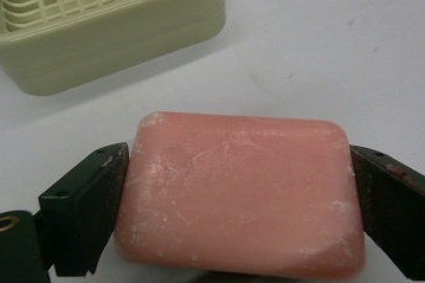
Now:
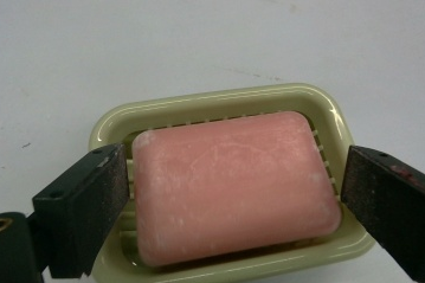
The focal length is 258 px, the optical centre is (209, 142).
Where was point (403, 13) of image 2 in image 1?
out of view
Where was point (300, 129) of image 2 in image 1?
moved
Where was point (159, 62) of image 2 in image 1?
out of view
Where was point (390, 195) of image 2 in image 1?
on the gripper
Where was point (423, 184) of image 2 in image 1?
on the gripper
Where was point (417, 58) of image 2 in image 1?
out of view
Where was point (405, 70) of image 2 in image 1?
out of view
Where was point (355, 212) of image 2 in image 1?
on the gripper
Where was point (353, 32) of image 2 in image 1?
out of view
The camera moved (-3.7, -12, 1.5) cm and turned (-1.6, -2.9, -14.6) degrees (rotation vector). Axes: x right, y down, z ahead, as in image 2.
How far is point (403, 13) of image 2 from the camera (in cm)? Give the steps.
Same point in image 1: out of view, so can't triangulate
Depth by eye: about 20.4 cm
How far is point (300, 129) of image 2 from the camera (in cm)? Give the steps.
Same point in image 1: it moved, so can't triangulate
Depth by eye: about 10.8 cm
